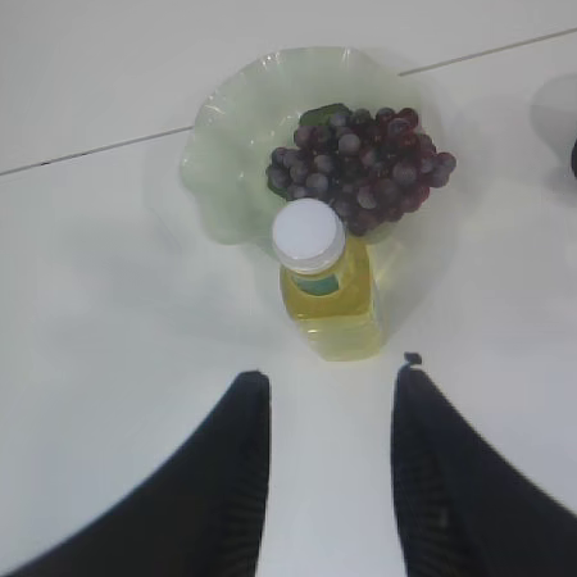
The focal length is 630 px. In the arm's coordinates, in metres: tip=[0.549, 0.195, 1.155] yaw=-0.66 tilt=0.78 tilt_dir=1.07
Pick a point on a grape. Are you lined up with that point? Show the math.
Grape: at (350, 141)
Going straight down, the gripper lands at: (402, 500)
Offset right in the image: about -0.028 m
Offset up in the image: about 0.269 m
Image right, in the arm's axes = (cos(yaw), sin(yaw)) = (cos(-0.66), sin(-0.66)) = (0.790, -0.613)
Image up, in the arm's axes = (-sin(yaw), cos(yaw)) = (0.613, 0.790)
Move = offset right * image right + offset up * image up = -0.028 * (0.790, -0.613) + 0.269 * (0.613, 0.790) = (0.143, 0.230) m
Goal = tip + move = (0.549, 0.195) + (0.143, 0.230) = (0.692, 0.425) m
Distance to move = sqrt(0.143^2 + 0.230^2) = 0.271 m
Lined up (within 0.02 m)? 0.271 >= 0.02, so no
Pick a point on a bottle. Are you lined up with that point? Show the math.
Bottle: at (327, 285)
Going straight down, the gripper lands at: (402, 500)
Offset right in the image: about -0.035 m
Offset up in the image: about 0.117 m
Image right, in the arm's axes = (cos(yaw), sin(yaw)) = (cos(-0.66), sin(-0.66)) = (0.790, -0.613)
Image up, in the arm's axes = (-sin(yaw), cos(yaw)) = (0.613, 0.790)
Move = offset right * image right + offset up * image up = -0.035 * (0.790, -0.613) + 0.117 * (0.613, 0.790) = (0.044, 0.114) m
Goal = tip + move = (0.549, 0.195) + (0.044, 0.114) = (0.593, 0.309) m
Distance to move = sqrt(0.044^2 + 0.114^2) = 0.122 m
Lined up (within 0.02 m)? 0.122 >= 0.02, so no
